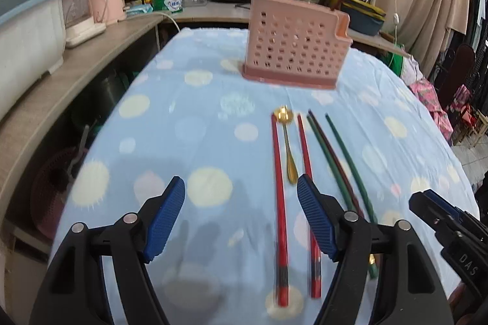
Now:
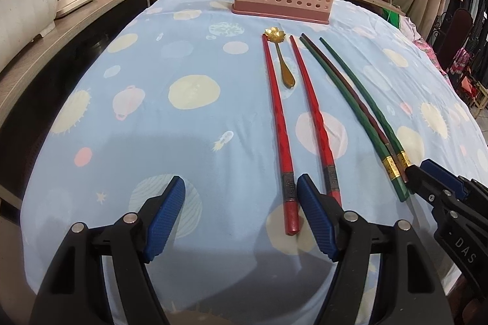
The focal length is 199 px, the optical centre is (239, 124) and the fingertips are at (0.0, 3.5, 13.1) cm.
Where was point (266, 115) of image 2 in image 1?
[271, 215]
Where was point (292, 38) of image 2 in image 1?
[300, 117]
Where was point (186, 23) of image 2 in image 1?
[198, 91]
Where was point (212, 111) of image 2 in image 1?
[226, 209]
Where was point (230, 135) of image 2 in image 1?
[241, 234]
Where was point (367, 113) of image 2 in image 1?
[357, 206]
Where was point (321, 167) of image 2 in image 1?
[310, 260]
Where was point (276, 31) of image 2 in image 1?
[285, 113]
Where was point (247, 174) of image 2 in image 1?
[253, 266]
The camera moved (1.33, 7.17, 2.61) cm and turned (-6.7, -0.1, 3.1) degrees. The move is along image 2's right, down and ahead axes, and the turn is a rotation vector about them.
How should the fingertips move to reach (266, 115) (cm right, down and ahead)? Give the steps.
Match in image 1: (271, 215)
Lens distortion: too large to triangulate
Estimated depth ≈ 15.9 cm
Right of the camera = (x - centre x) * depth / focal length = (266 - 239) * 15.9 / 199 = 2.2 cm
Down from the camera = (y - centre y) * depth / focal length = (115 - 124) * 15.9 / 199 = -0.7 cm
Offset = (right, down, depth) - fingertips = (2.2, -0.7, 15.9) - (0.0, 3.5, 13.1) = (2.2, -4.2, 2.8) cm
Would closing now pinch that exact spot? no
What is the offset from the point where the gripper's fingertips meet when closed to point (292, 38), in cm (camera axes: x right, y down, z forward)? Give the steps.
Match in image 1: (300, 117)
Lens distortion: too large to triangulate
Estimated depth ≈ 24.7 cm
Right of the camera ≈ 7.2 cm
Down from the camera ≈ -11.7 cm
Offset = (right, down, depth) - fingertips = (7.2, -11.7, 24.7) - (0.0, 3.5, 13.1) = (7.2, -15.2, 11.6) cm
Would closing now pinch that exact spot? no
